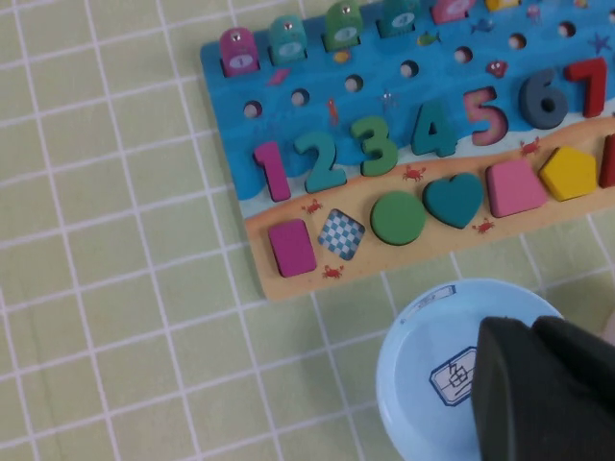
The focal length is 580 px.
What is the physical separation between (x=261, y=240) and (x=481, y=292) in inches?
5.47

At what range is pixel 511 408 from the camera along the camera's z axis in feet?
0.273

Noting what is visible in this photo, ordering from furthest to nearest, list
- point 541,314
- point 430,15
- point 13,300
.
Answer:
point 430,15 → point 13,300 → point 541,314

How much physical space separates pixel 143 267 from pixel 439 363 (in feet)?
0.646

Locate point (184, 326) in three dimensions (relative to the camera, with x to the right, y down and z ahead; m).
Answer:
(-0.078, 0.056, 0.370)

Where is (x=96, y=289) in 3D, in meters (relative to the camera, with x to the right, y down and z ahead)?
(-0.135, 0.033, 0.373)

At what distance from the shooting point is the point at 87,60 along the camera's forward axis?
1.317 feet

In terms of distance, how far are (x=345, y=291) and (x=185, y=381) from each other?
11.4 centimetres

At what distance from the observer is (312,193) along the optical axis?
1.253ft

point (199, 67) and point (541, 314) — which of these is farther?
point (199, 67)

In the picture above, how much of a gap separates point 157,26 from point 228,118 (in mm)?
86

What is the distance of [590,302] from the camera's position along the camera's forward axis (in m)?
0.376

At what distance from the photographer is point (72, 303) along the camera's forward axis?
371mm

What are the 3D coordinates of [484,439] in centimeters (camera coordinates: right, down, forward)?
(3.3, 3.8, 11.0)

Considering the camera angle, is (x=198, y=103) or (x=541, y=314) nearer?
(x=541, y=314)

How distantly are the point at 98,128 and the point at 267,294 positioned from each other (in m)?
0.159

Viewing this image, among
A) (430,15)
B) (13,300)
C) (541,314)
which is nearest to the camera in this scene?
(541,314)

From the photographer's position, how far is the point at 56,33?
1.328ft

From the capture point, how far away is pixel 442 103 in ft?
1.298

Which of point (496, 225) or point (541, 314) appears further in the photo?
point (496, 225)

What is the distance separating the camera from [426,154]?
0.389m

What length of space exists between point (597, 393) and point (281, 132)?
0.323 m

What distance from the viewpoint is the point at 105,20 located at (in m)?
0.408
